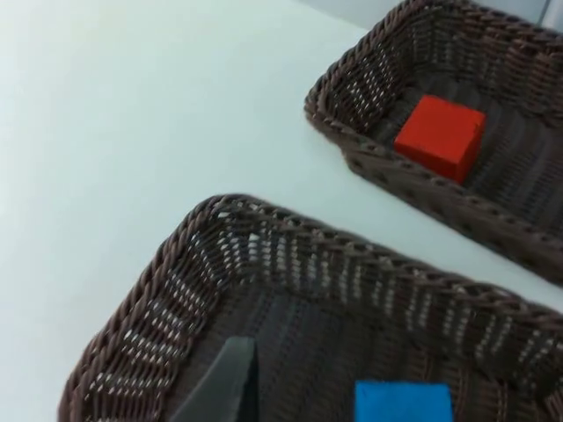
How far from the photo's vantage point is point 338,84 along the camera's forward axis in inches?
16.60

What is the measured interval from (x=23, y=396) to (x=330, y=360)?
208 mm

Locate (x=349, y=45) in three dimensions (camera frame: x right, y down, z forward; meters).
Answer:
(0.070, -0.184, 0.547)

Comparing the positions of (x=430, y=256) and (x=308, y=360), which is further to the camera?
(x=430, y=256)

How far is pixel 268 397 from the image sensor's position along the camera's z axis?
0.342m

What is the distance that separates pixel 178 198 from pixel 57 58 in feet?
0.767

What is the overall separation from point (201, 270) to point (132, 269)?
0.073 meters

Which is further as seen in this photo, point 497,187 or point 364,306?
point 497,187

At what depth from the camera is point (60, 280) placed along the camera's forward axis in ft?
1.352

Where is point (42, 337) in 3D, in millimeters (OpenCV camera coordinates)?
(-170, 79, 387)

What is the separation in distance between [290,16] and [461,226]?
0.312 metres

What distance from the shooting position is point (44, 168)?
1.560ft

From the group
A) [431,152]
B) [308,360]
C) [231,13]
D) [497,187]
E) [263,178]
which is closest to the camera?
[308,360]

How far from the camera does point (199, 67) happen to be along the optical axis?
540 millimetres

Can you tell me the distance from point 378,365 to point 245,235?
0.411 ft

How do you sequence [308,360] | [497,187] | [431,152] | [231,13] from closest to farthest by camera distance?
[308,360] < [431,152] < [497,187] < [231,13]

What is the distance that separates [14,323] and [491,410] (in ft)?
1.087

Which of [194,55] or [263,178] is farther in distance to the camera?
[194,55]

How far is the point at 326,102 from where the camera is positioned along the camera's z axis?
0.411m

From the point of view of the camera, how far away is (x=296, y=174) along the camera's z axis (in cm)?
45.8

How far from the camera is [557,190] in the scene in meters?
0.415

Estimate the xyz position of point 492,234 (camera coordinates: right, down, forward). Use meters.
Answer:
(0.149, 0.006, 0.380)

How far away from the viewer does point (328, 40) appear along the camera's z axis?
1.812 ft
